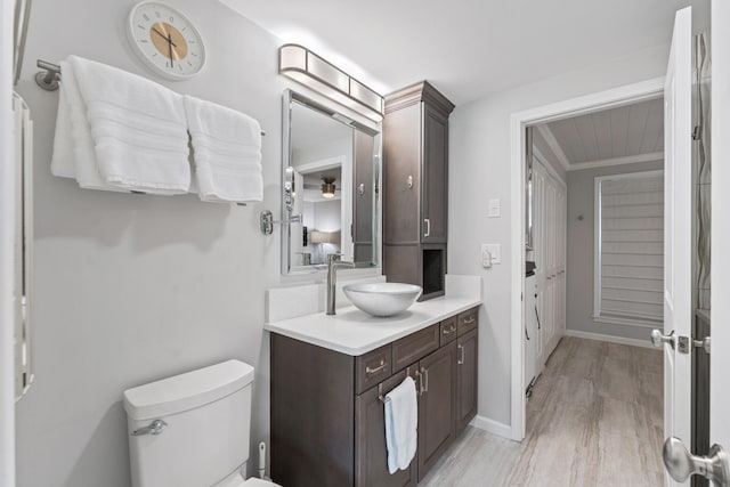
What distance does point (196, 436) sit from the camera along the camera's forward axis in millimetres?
1152

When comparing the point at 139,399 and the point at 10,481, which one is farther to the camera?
the point at 139,399

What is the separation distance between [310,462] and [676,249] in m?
1.62

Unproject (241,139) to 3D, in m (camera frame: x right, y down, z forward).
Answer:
(-0.51, -0.43, 1.41)

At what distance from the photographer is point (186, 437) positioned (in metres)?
1.13

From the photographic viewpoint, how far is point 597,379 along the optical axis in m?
3.14

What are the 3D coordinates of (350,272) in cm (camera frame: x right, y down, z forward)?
(-9, 18, 219)

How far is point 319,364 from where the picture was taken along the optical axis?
4.66ft

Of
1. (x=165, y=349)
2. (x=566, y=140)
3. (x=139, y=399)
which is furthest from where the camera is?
(x=566, y=140)

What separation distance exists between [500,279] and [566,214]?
299cm

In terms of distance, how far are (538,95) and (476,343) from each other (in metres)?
1.67

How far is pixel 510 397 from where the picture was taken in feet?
7.26

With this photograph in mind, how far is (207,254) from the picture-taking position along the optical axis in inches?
56.5

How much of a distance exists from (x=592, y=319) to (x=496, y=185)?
129 inches

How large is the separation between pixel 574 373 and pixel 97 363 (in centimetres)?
372

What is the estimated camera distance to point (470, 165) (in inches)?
95.2

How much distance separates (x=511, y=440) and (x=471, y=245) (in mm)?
1277

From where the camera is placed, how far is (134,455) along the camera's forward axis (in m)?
1.08

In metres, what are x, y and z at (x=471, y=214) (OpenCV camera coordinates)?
(0.75, -0.20, 2.40)

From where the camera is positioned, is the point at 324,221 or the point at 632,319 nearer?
the point at 324,221

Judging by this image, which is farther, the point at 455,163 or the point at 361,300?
the point at 455,163

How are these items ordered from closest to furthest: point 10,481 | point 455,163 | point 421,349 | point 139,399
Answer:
point 10,481, point 139,399, point 421,349, point 455,163

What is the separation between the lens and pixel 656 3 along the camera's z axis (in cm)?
147
